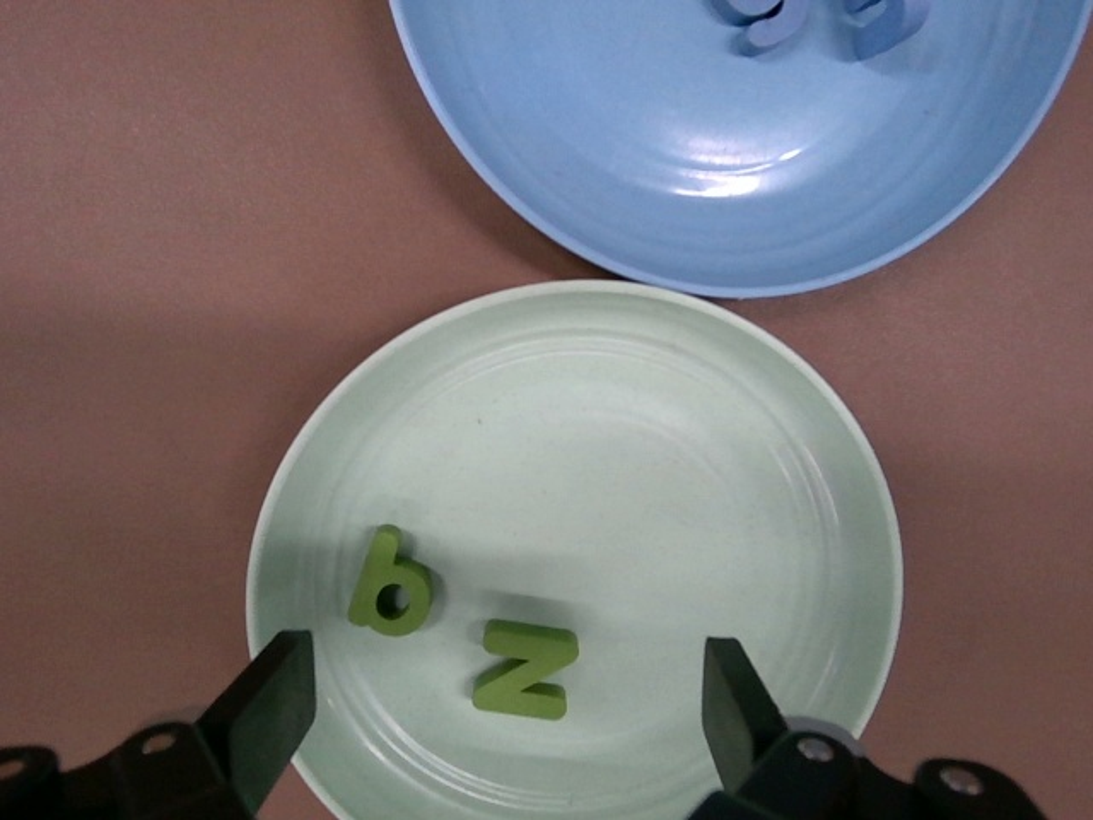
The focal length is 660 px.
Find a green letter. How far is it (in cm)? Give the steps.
Pixel: (537, 650)
Opposite edges: (519, 715), (533, 626)
Span in the image = sqrt((533 - 519)^2 + (715 - 626)^2) = 90 px
Actual span ≈ 3.1 cm
Distance from the camera = focal length * actual span / span in the image = 660 * 3.1 / 90 = 22.7 cm
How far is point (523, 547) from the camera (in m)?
0.217
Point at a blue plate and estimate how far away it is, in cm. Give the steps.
Pixel: (689, 163)
Opposite edges: (460, 148), (1020, 148)
Span in the image = 1020 - 460 = 560 px
Actual span ≈ 15.8 cm
Distance from the camera = focal length * actual span / span in the image = 660 * 15.8 / 560 = 18.6 cm
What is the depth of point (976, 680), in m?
0.240
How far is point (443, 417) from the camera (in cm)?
20.7
